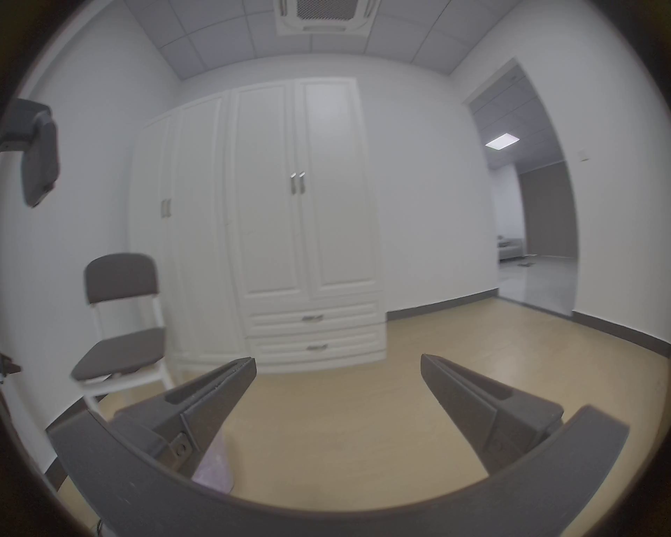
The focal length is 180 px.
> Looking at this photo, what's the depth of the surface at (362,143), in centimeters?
86.7 cm
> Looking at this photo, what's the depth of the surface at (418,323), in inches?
57.1 in
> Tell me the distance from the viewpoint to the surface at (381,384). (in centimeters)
81.7 cm
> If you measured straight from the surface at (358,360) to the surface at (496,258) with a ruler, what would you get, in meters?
1.933 m
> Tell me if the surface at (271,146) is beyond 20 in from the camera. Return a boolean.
true
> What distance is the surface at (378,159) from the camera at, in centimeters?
139.5 cm
